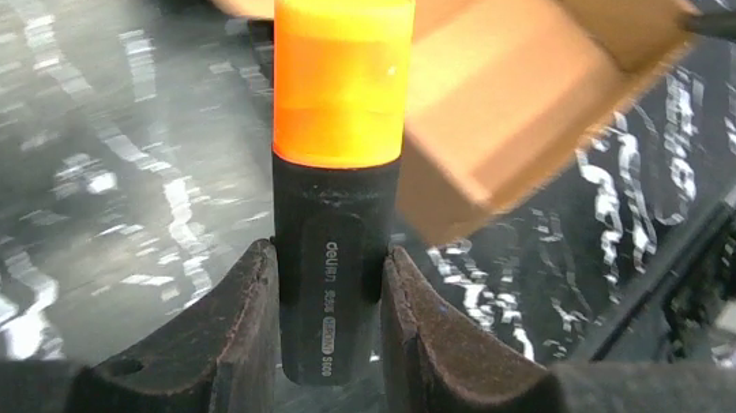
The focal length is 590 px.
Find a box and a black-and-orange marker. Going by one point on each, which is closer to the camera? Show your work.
Box: at (548, 34), depth ≈ 32.3 cm
Black-and-orange marker: at (344, 27), depth ≈ 10.4 cm
Depths: 10.4 < 32.3
Closer: black-and-orange marker
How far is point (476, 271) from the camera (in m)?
0.361
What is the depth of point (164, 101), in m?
0.244
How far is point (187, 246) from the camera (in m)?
0.255
